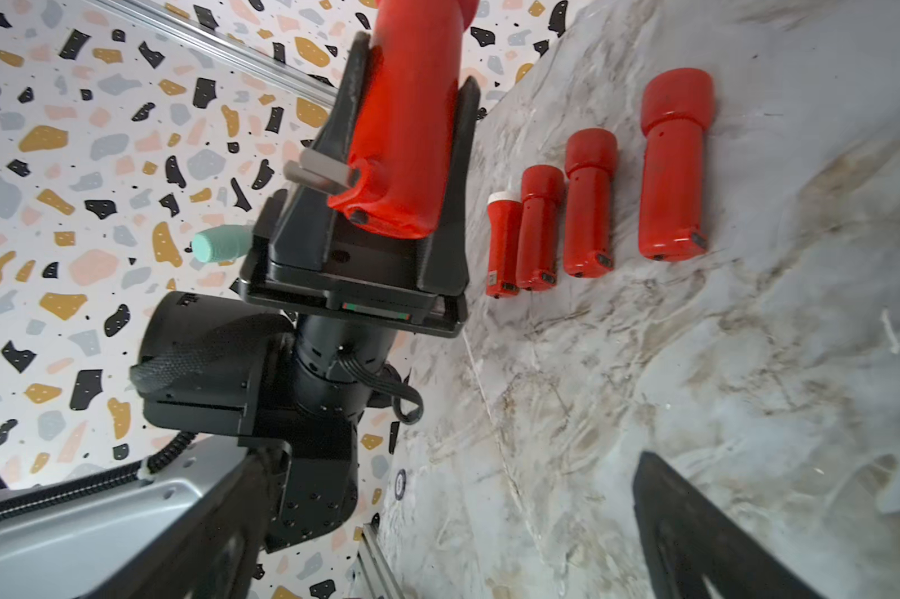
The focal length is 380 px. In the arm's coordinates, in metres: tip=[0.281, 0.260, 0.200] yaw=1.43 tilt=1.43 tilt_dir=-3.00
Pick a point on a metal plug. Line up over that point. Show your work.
Metal plug: pixel (322, 175)
Going straight down, the gripper lands at: (859, 554)
Offset right in the picture ≈ 0.018 m (measured in the arm's xy plane; from this camera angle, the point appears left of the landing spot)
Offset up in the picture ≈ 0.064 m
Picture right, in the arm's axes = (cos(yaw), sin(yaw)) = (cos(1.43), sin(1.43)) = (0.140, 0.990)
Picture up, in the arm's axes = (-sin(yaw), cos(yaw)) = (-0.990, 0.140)
Move = offset right × picture right + offset up × picture up = 0.018 × (0.140, 0.990) + 0.064 × (-0.990, 0.140) = (-0.061, 0.027) m
Goal = tip + move = (0.281, 0.260) + (-0.061, 0.027) = (0.220, 0.287) m
Length of the move = √((-0.061)² + 0.027²) = 0.067 m
Already lined up (within 0.02 m)? 0.067 ≥ 0.02, so no
